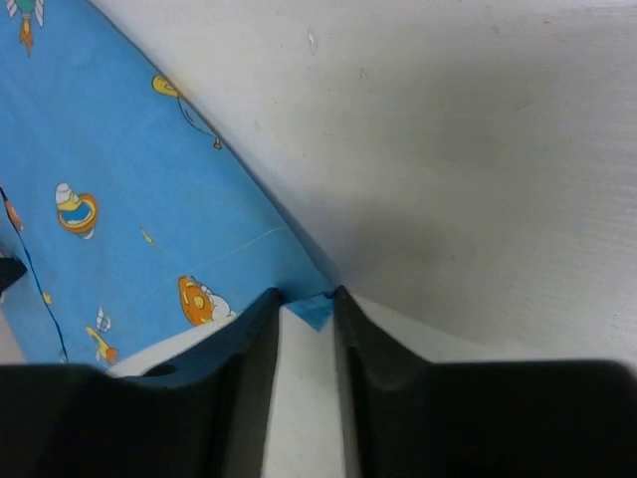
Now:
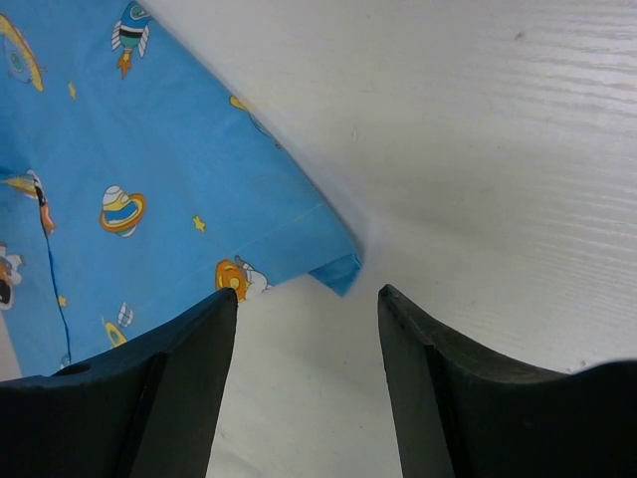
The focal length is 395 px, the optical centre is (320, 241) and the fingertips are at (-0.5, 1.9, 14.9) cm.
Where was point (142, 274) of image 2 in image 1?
[109, 276]
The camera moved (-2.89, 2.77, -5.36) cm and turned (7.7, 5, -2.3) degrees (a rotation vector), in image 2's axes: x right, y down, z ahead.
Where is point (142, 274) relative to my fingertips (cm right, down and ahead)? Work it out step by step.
Same point in image 1: (109, 276)
Lens distortion: small
Corrected for the turn = (109, 276) rotated by (-7.7, -5, 2.3) degrees = (55, 324)
Shift in x = 55 - 142 = -87 px
Pixels from centre = 55 - 320 = -265 px
Depth = (focal length * move right - pixels from centre * move ahead) / shift = (395 * (-2.89) - (-265) * (-5.36)) / (-87) = (-1141.55 - 1420.4) / (-87) = -2561.95 / (-87) = 29.4 cm
Right of the camera = (x - centre x) * depth / focal length = (142 - 320) * 29.4 / 395 = -13.2 cm
Down from the camera = (y - centre y) * depth / focal length = (274 - 241) * 29.4 / 395 = 2.5 cm
Offset = (right, down, depth) - fingertips = (-13.2, 2.5, 29.4) - (-0.5, 1.9, 14.9) = (-12.7, 0.6, 14.5) cm
Between the fingers? no
